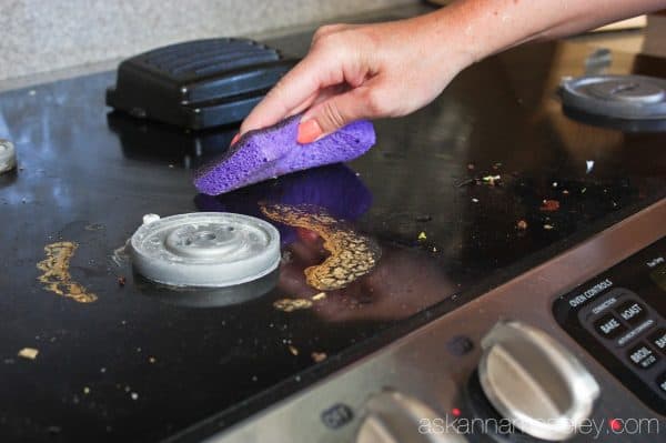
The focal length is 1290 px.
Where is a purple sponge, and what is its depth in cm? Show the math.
Location: (281, 155)
Opposite edges: (194, 178), (374, 133)
Size in the image = sqrt((374 - 194)^2 + (178 - 133)^2) = 186 px
Real size: about 12.3 cm
Distance from the camera = focal length * real size / size in the image = 1290 * 12.3 / 186 = 85.3 cm
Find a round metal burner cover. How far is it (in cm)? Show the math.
Location: (205, 249)
Opposite edges: (131, 251), (279, 248)
Size in the image = sqrt((279 - 131)^2 + (251 - 248)^2) = 148 px
Real size: about 8.4 cm
Distance from the camera = focal length * real size / size in the image = 1290 * 8.4 / 148 = 73.2 cm
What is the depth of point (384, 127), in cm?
100.0
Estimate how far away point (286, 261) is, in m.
0.762
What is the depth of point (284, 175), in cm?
90.0
